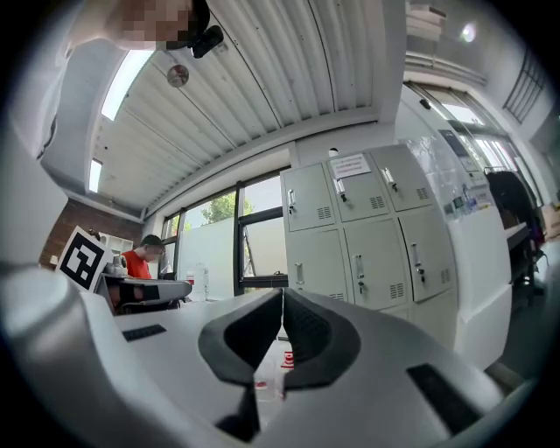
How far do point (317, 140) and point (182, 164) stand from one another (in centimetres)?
203.7

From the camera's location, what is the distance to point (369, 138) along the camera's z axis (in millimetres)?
1137

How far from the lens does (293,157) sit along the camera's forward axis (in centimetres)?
137.3

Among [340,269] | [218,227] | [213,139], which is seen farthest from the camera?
[218,227]

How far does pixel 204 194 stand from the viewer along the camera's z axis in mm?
2098

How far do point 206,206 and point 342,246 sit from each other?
2.326 metres

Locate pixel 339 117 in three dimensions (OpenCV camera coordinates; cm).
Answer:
(66.3, -124.2, 121.7)

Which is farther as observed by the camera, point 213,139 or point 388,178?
point 213,139

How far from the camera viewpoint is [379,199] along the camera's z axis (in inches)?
23.23

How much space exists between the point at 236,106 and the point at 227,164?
777 millimetres

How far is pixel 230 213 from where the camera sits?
6.260 ft

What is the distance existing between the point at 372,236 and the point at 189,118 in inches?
81.68

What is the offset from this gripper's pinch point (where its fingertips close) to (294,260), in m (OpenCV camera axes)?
(0.068, 0.130, 0.562)

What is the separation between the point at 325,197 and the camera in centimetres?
70.1

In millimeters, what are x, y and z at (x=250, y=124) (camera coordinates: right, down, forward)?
(-392, -1233, 1380)

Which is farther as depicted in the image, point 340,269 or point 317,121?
point 317,121

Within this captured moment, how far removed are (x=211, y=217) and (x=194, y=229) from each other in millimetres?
440

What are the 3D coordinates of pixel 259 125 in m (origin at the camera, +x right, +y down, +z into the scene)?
(-0.287, -1.230, 1.405)

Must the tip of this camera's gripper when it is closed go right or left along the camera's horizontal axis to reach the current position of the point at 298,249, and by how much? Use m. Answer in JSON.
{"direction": "right", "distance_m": 0.091}

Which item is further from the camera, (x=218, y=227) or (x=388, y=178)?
(x=218, y=227)

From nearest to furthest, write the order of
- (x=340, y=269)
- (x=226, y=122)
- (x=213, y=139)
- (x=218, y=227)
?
(x=340, y=269)
(x=226, y=122)
(x=213, y=139)
(x=218, y=227)

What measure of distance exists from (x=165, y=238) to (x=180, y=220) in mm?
763

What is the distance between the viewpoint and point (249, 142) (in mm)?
1588

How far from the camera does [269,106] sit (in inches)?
46.72

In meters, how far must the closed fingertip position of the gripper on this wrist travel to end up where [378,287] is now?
0.627

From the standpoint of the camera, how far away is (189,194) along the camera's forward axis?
6.642 ft

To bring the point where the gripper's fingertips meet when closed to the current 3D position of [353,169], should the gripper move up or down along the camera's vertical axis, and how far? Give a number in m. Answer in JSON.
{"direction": "up", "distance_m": 0.376}
